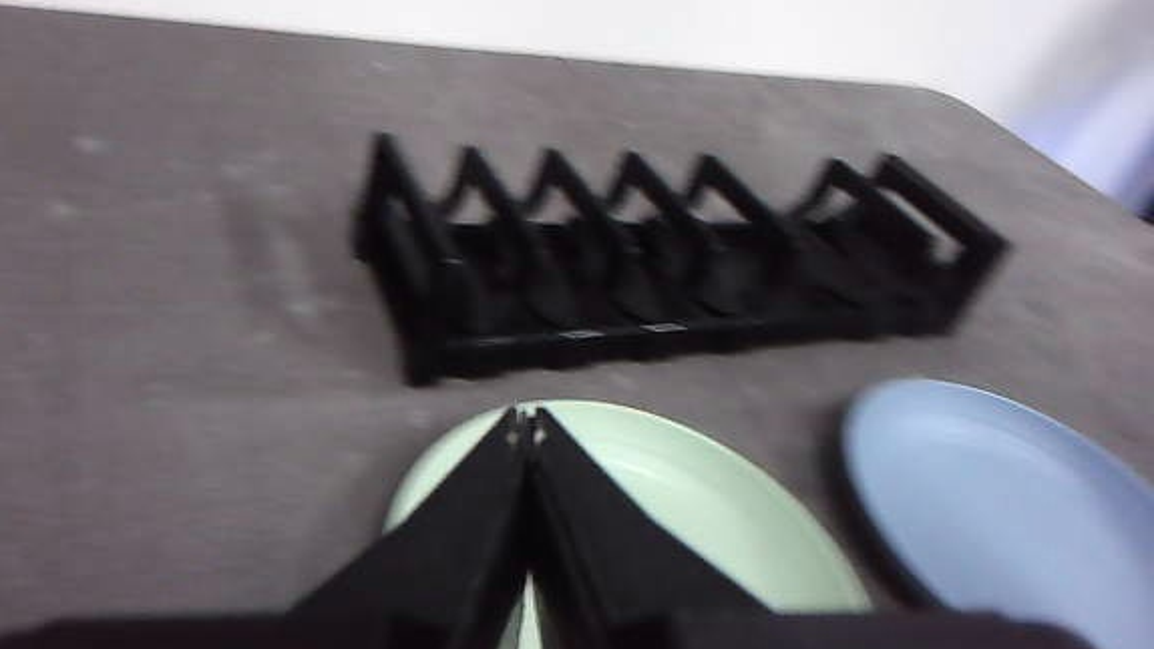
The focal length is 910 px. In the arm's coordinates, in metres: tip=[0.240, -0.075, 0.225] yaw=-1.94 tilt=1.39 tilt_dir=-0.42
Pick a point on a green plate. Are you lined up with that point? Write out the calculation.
Green plate: pixel (704, 493)
Going straight down, the gripper lands: below the picture
Error right in the picture ≈ 0.137 m
Error up in the picture ≈ 0.206 m
Picture right, in the arm's axes = (cos(yaw), sin(yaw)) = (cos(-1.94), sin(-1.94)) = (-0.361, -0.933)
Picture up, in the arm's axes = (-sin(yaw), cos(yaw)) = (0.933, -0.361)
Move = error right × picture right + error up × picture up = 0.137 × (-0.361, -0.933) + 0.206 × (0.933, -0.361) = (0.143, -0.202) m
New position = tip + move = (0.240, -0.075) + (0.143, -0.202) = (0.383, -0.277) m
Length of the move = √(0.143² + (-0.202)²) = 0.247 m
Lined up (within 0.02 m)? 0.247 ≥ 0.02, so no
